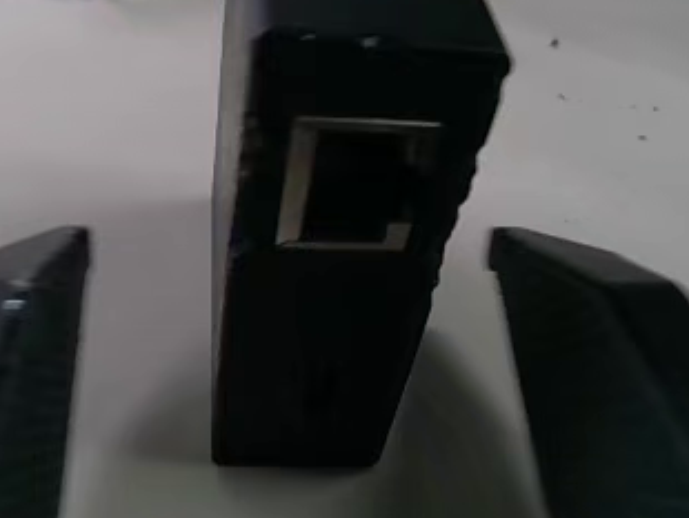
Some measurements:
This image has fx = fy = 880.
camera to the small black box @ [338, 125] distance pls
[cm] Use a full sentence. Relative to the camera, the small black box @ [338, 125] sits at a depth of 7.5 centimetres.
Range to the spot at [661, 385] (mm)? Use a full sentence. In camera coordinates, the spot at [661, 385] has a depth of 73 millimetres.
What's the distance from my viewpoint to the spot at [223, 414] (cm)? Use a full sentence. Along the camera's viewing axis, the spot at [223, 414] is 9.5 centimetres out.
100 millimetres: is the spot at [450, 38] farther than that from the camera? No.
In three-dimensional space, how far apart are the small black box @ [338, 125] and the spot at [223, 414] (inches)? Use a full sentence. The real-world distance between the small black box @ [338, 125] and the spot at [223, 414] is approximately 1.4 inches.
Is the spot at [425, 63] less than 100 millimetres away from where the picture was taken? Yes.
